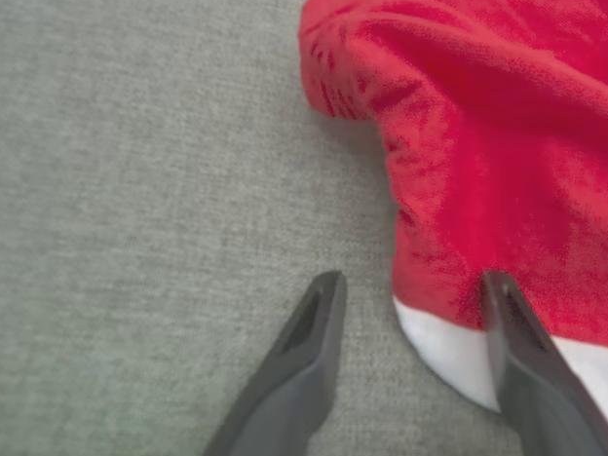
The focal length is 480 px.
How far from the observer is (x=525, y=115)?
0.097 meters

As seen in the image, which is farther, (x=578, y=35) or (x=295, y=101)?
(x=295, y=101)

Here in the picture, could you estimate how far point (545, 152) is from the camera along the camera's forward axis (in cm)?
9.7

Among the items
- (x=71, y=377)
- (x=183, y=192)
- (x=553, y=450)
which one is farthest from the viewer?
(x=183, y=192)

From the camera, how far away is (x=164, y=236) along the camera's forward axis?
110 mm

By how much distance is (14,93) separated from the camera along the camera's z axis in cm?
13.0

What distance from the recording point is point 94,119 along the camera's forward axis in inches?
5.01

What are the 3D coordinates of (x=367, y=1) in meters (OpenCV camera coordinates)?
(0.015, -0.052, 0.112)

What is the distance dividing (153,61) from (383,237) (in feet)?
0.255

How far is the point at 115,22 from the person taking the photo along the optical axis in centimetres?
14.9

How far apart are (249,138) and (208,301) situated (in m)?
0.045

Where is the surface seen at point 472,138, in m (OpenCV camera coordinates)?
(0.038, -0.021, 0.105)

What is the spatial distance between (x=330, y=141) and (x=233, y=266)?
0.043m

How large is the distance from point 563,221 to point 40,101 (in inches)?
4.84

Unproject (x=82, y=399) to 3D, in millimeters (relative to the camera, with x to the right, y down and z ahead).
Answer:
(-37, 30, 92)

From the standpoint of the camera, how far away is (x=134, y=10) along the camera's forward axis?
0.153 metres

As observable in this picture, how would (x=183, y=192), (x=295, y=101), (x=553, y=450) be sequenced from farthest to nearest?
(x=295, y=101)
(x=183, y=192)
(x=553, y=450)

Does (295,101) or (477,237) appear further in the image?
(295,101)

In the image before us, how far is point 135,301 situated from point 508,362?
7.1 cm

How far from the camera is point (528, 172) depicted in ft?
0.325

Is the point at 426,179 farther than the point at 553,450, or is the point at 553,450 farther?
the point at 426,179

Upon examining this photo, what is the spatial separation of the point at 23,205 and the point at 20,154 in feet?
0.046

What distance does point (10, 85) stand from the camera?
13.1 cm
